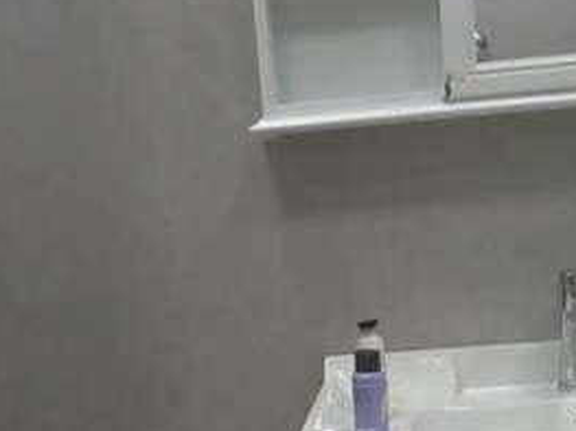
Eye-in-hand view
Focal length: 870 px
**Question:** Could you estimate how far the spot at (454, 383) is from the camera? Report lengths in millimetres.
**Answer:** 1346

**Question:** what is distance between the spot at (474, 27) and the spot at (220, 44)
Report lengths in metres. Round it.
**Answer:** 0.41

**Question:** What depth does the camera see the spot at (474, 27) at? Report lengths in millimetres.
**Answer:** 1285

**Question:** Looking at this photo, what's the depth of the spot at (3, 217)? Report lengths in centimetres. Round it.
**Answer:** 151

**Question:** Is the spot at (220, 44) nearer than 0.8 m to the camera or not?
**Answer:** No

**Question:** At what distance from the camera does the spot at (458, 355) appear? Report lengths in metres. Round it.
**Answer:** 1.37

